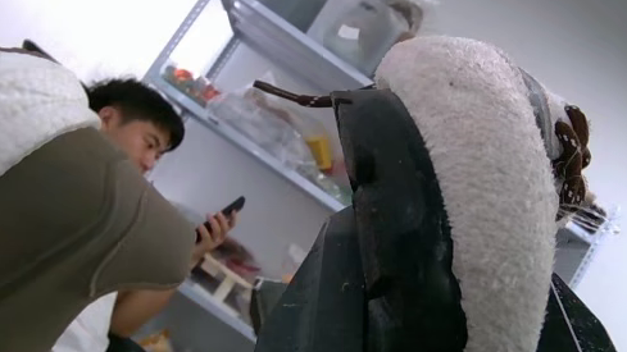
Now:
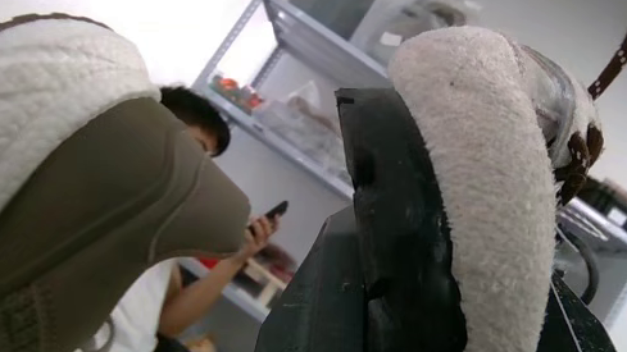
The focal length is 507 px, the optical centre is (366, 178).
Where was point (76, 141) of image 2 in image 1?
[9, 179]
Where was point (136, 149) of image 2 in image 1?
[74, 184]
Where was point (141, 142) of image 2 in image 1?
[80, 177]
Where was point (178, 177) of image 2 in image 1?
[119, 210]
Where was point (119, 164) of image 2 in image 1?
[57, 201]
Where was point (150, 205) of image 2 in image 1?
[90, 241]
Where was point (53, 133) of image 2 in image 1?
out of view
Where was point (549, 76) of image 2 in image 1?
moved
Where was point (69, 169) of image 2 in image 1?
[3, 209]
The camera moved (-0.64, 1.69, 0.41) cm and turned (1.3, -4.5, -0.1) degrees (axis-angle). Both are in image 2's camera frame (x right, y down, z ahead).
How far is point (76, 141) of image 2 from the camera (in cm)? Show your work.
In image 1: (9, 179)
Lens distortion: small
Corrected for the turn = (9, 179) rotated by (-1.3, 4.5, 0.1) degrees = (65, 190)
Disparity in y = 190 − 141 = 49 px
Pixels from centre = 190 − 178 = 12 px
Depth = (focal length × move down − pixels from centre × move ahead) ÷ disparity = (507 × 1.69 − 12 × 0.41) ÷ 49 = (856.83 − 4.92) ÷ 49 = 851.91 ÷ 49 = 17.4 cm
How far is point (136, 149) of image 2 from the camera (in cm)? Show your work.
In image 1: (74, 184)
Lens distortion: small
Corrected for the turn = (74, 184) rotated by (-1.3, 4.5, 0.1) degrees = (125, 195)
Disparity in y = 195 − 149 = 46 px
Pixels from centre = 195 − 178 = 17 px
Depth = (focal length × move down − pixels from centre × move ahead) ÷ disparity = (507 × 1.69 − 17 × 0.41) ÷ 46 = (856.83 − 6.97) ÷ 46 = 849.86 ÷ 46 = 18.5 cm
